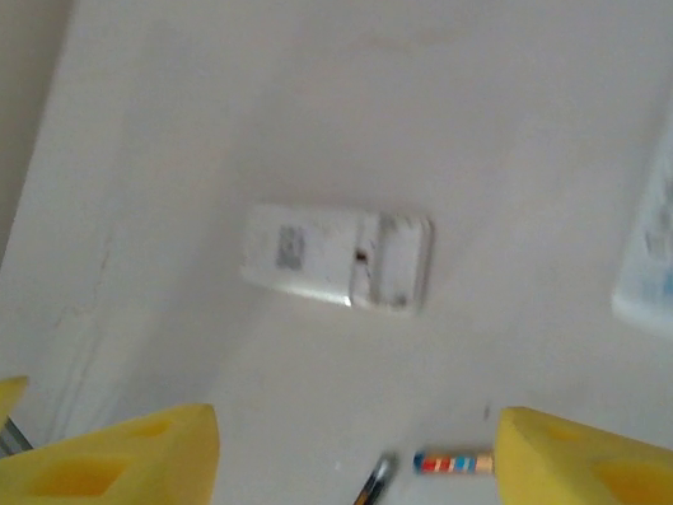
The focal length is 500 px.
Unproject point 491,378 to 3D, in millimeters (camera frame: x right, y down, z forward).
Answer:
(75, 61, 240)

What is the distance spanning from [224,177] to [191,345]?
126 millimetres

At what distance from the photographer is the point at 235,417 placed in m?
0.33

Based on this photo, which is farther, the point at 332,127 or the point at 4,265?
the point at 4,265

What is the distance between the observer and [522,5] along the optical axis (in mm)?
255

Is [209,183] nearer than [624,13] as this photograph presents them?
No

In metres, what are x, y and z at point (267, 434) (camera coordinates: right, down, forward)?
(-0.043, 0.115, 0.317)

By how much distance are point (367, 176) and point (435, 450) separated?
156 millimetres

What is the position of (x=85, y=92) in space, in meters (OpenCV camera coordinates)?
(-0.254, -0.163, 0.510)

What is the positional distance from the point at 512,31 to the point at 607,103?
6.5 cm

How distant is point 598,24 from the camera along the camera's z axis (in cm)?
23.1

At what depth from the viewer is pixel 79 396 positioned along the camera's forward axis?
0.45 m

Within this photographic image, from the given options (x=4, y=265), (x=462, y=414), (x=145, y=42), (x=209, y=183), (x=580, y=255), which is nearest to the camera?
(x=580, y=255)

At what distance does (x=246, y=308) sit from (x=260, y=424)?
76 millimetres

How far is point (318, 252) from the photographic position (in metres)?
0.30

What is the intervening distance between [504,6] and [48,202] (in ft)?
1.56

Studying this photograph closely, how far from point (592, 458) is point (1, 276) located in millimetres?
647

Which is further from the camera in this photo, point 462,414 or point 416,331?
point 416,331

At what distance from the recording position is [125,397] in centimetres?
40.7

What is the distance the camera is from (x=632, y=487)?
0.07 m

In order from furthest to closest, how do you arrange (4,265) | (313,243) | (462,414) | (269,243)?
(4,265), (269,243), (313,243), (462,414)

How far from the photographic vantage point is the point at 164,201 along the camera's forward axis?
0.41 metres

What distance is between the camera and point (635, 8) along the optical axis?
22.3 cm
